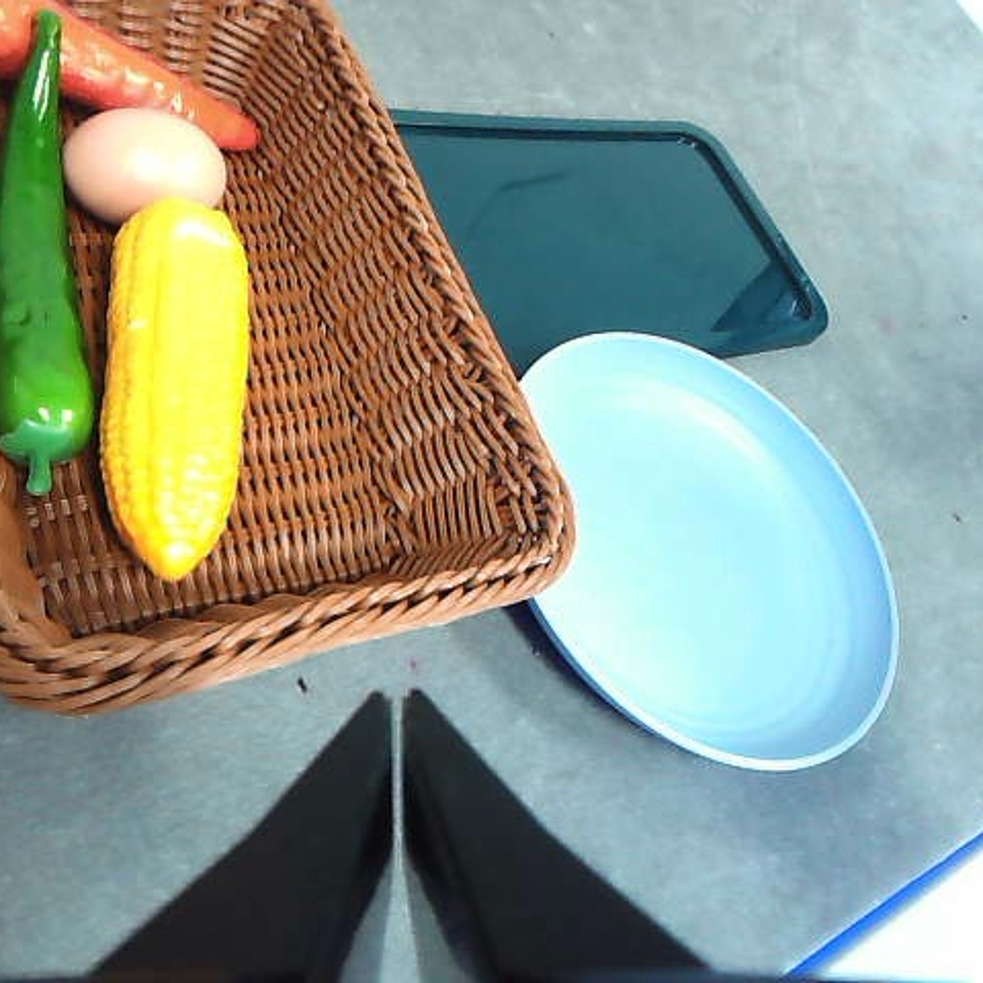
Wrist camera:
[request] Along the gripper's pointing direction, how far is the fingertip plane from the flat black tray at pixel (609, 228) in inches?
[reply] 17.0
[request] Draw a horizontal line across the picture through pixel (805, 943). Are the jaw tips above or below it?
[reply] above
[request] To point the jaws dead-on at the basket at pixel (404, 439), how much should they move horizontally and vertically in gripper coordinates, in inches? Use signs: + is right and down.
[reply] (0.1, 1.4)
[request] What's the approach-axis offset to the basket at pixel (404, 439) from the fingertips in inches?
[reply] 9.3
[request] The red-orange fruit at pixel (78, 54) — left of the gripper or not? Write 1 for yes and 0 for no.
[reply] 1
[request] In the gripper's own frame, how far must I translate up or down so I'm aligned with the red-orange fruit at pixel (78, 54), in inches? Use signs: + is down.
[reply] -4.0
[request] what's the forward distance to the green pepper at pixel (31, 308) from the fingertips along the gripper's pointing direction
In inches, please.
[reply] 7.8
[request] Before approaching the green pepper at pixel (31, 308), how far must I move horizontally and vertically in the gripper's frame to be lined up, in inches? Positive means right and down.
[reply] (-4.7, -0.8)
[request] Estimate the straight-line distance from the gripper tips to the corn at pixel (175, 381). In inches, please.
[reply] 7.6
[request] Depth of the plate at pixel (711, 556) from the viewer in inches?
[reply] 16.8
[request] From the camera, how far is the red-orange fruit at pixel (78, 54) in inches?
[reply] 13.7
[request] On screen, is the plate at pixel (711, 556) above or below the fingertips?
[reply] above
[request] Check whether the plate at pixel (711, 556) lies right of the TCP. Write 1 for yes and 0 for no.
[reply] 1
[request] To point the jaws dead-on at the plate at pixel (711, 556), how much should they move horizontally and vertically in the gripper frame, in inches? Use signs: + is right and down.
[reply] (5.6, 4.1)
